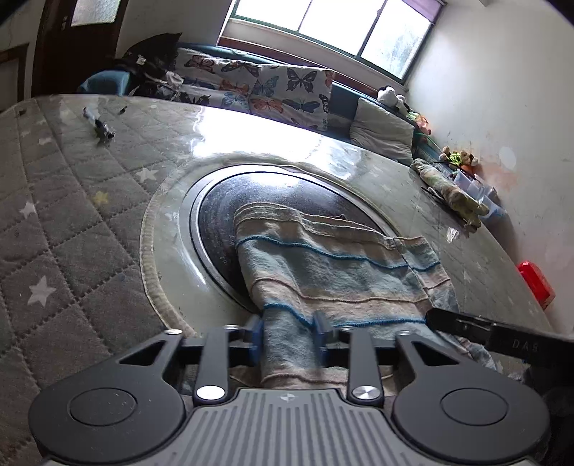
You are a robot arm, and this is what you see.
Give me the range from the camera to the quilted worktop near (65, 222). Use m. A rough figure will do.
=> about 0.16 metres
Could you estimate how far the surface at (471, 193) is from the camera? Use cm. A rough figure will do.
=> about 154 centimetres
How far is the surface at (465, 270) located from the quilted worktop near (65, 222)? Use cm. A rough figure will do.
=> about 51 centimetres
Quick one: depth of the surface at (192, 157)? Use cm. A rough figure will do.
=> about 30 centimetres
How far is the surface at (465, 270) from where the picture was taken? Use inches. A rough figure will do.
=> about 14 inches
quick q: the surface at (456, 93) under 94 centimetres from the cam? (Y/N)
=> N
